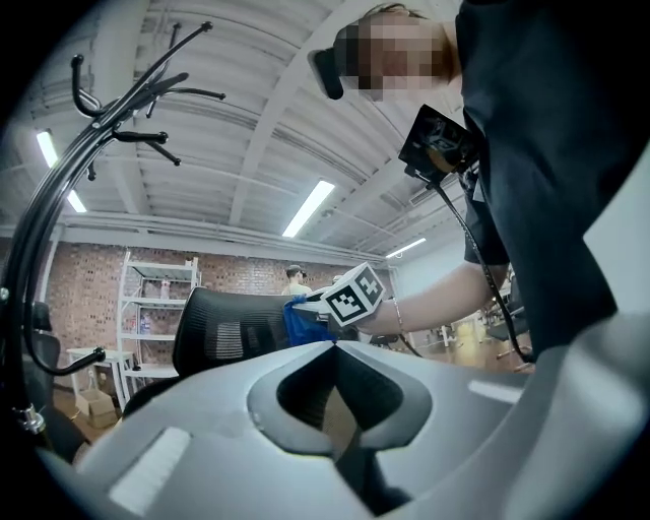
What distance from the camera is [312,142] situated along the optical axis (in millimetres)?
1652

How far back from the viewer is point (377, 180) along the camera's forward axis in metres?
2.259

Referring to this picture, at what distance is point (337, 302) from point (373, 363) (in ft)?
0.596

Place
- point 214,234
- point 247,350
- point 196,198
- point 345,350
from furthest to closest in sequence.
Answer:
point 214,234
point 196,198
point 247,350
point 345,350

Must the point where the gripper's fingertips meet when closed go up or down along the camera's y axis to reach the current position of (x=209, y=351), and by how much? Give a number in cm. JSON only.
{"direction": "down", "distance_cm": 6.6}

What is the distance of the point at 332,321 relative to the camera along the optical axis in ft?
0.963

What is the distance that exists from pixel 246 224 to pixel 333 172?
1.960 meters

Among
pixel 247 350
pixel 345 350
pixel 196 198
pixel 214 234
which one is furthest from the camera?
pixel 214 234

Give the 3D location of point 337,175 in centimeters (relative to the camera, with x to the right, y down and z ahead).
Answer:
(14.0, -142.7, 225.6)

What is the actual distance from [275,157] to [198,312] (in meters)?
2.219

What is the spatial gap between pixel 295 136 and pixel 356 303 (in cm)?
210.3

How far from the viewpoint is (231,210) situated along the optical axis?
2.313 meters

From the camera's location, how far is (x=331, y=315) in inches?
11.24

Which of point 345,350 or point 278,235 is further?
point 278,235

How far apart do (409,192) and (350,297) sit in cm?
349.8

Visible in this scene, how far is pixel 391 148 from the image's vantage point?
6.189ft

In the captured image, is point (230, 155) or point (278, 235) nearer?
point (230, 155)

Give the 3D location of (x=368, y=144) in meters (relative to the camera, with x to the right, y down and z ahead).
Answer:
(0.553, -1.688, 1.812)

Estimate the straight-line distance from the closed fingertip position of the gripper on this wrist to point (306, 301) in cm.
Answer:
21.8

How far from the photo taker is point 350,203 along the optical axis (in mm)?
2846

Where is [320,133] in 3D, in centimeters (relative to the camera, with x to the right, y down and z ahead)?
(-10.5, -160.9, 155.1)

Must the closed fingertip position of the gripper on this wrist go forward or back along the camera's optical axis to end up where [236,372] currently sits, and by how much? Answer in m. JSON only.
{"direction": "back", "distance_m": 0.050}

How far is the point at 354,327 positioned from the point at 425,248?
4.899m

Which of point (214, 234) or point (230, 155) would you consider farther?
point (214, 234)

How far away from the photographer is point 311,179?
1.565 meters

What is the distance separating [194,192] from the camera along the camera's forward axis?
1.759 m

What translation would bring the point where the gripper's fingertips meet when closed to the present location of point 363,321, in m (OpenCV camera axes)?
(0.058, 0.059, 0.174)
